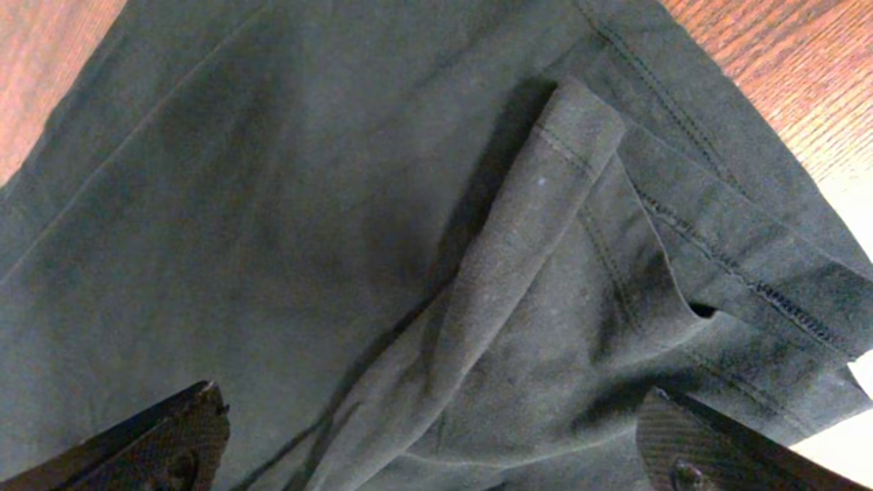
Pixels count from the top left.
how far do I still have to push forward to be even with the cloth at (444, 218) Approximately 4.9 in.
